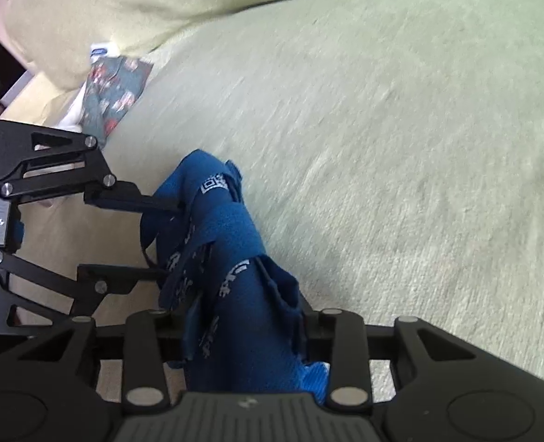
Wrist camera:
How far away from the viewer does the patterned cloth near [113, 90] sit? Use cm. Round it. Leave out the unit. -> 52
